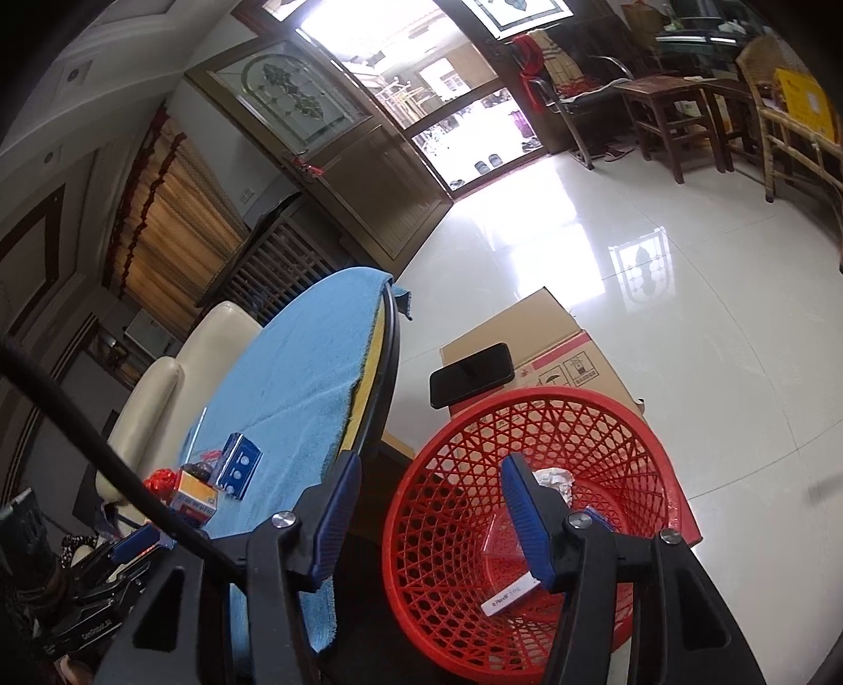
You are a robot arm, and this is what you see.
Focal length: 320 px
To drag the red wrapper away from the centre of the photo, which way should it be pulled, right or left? left
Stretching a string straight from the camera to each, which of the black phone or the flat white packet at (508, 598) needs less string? the flat white packet
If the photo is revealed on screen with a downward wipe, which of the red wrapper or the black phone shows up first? the black phone
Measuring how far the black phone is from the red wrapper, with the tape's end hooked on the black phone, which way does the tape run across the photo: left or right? left
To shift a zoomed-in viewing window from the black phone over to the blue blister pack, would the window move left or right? left
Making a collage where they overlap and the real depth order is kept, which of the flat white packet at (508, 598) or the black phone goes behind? the black phone
